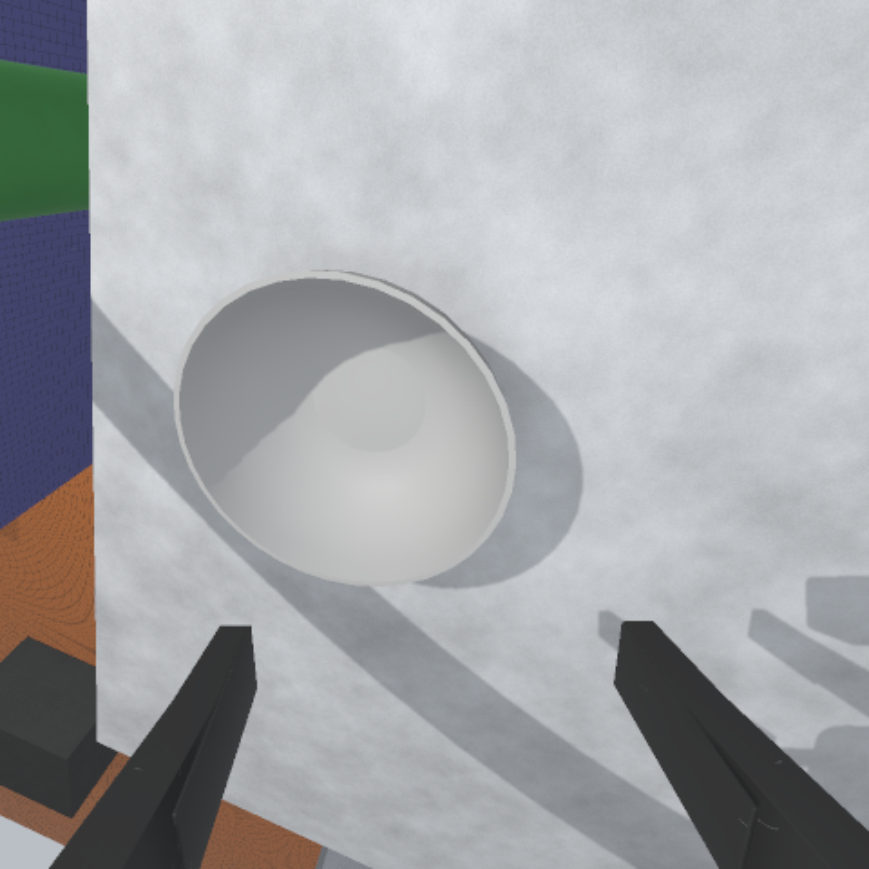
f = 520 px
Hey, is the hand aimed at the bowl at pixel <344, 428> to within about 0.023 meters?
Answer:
no
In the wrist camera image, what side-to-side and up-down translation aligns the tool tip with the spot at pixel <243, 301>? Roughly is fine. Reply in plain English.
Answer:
0.07 meters to the left and 0.07 meters up in the end effector's frame.
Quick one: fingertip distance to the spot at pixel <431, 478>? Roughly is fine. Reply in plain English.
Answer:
I estimate 0.18 meters.
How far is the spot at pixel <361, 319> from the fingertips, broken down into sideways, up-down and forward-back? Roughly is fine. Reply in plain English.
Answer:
0.02 meters to the left, 0.06 meters up and 0.17 meters forward in the hand's frame.
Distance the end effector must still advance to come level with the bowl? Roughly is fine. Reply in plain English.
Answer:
It's 0.20 meters.
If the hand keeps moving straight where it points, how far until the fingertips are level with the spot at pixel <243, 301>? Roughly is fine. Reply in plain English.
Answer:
0.14 meters from the fingertips.
